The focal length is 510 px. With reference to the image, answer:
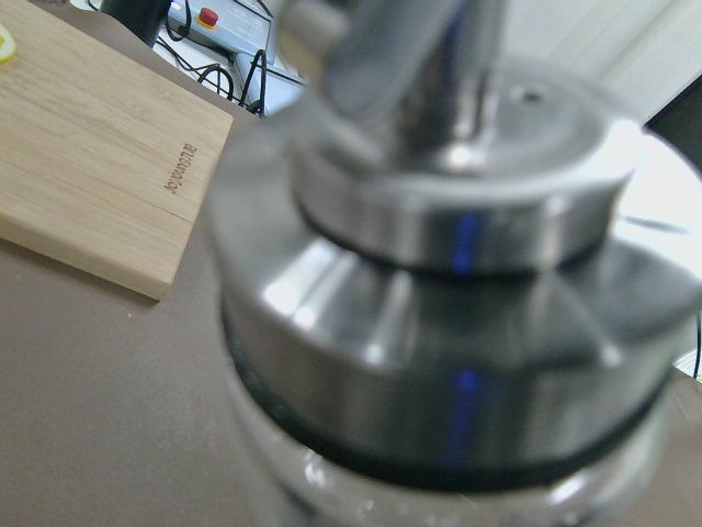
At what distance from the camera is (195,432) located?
10.77 inches

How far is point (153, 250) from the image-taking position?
0.318m

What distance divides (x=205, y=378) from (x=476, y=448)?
6.80 inches

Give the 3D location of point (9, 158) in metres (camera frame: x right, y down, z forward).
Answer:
(-0.204, -0.062, 0.301)

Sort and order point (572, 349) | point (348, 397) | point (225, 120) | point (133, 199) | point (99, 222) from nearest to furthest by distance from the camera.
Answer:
point (348, 397) → point (572, 349) → point (99, 222) → point (133, 199) → point (225, 120)

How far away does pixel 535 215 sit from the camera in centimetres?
21.6

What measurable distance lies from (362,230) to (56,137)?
24.4 centimetres

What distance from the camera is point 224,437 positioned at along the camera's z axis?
28.1 cm

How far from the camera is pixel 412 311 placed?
191 mm

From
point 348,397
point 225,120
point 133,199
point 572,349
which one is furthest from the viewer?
point 225,120

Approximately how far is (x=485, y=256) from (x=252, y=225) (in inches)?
4.36

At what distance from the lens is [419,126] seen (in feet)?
0.710

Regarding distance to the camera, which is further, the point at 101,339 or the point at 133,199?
the point at 133,199

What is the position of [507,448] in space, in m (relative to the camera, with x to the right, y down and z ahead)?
(0.060, 0.072, 0.196)

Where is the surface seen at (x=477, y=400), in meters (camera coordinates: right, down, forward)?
(0.045, 0.050, 0.182)

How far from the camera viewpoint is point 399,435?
0.598ft

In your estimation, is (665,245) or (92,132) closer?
(665,245)

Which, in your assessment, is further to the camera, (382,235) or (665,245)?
(665,245)

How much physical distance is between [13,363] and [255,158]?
0.523 feet

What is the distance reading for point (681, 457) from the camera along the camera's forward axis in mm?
607

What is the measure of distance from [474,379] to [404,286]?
0.044 meters

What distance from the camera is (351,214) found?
21.3 centimetres

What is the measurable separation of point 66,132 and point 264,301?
0.233 metres
